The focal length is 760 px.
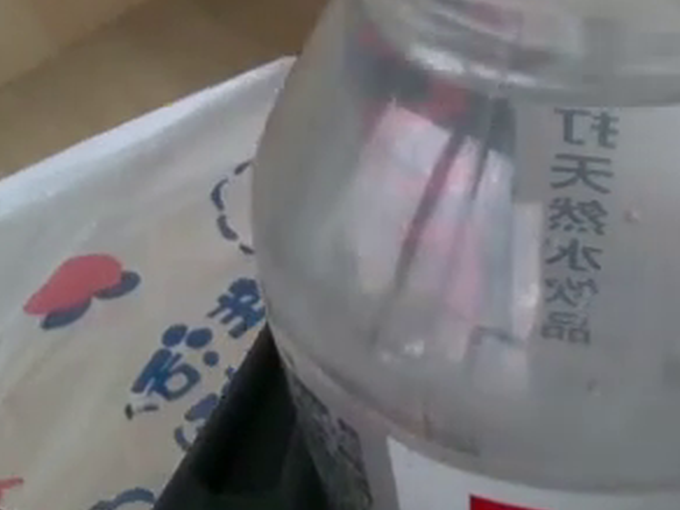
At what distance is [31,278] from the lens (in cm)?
19.3

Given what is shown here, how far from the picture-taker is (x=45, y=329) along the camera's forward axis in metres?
0.216

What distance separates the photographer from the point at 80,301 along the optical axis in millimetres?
218

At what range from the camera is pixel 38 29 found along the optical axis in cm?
54.5

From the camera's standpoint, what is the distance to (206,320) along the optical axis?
25.1cm

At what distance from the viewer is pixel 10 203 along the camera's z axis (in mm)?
165

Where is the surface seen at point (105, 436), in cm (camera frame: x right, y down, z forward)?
(-7.1, 5.6, 24.5)

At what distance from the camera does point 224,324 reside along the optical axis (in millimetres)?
259

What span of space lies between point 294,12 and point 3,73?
0.641ft

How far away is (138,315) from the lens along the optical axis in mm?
234

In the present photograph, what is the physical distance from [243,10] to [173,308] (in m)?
0.347

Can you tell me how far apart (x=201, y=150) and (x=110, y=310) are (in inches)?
3.14

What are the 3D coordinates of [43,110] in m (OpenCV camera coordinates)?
(-0.180, -0.088, 0.511)

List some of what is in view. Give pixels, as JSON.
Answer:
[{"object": "bottle", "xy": [611, 282]}, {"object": "bag", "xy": [31, 371]}]
